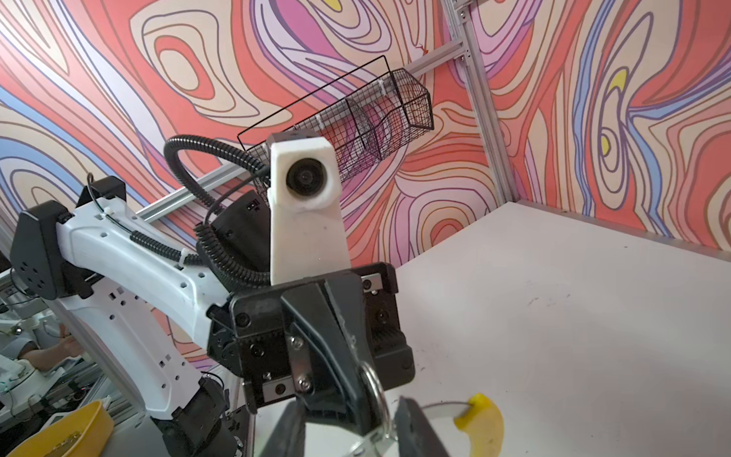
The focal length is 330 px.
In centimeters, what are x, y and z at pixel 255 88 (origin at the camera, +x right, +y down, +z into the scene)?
(-23.4, -27.6, 68.4)

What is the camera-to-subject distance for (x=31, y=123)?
588 mm

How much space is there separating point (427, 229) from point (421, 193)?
9.0cm

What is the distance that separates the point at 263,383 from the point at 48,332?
1.255m

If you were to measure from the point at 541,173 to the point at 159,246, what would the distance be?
2.500ft

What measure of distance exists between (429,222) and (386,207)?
12.2cm

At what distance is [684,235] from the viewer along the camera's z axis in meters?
0.542

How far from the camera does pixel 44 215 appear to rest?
0.957ft

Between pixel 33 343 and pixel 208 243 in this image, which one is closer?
pixel 208 243

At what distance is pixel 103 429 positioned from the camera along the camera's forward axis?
2.251 ft

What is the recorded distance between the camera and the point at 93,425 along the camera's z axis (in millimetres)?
664

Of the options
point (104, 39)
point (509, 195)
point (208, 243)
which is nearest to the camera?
point (208, 243)

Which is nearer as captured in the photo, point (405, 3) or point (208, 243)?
point (208, 243)

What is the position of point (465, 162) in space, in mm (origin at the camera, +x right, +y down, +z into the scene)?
(249, -156, 855)

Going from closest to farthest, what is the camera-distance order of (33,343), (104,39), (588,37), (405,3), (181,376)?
(181,376) < (588,37) < (104,39) < (405,3) < (33,343)

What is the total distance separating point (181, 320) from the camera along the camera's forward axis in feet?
0.973

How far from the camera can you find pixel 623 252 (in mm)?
558

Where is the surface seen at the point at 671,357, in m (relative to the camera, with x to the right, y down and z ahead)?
(0.341, 0.135, 0.392)

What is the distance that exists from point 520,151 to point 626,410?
56.9 cm

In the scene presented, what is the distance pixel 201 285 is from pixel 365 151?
0.522 m

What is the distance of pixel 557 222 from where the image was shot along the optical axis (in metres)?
0.701

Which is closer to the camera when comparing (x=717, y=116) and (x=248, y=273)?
(x=248, y=273)

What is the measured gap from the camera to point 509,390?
17.06 inches
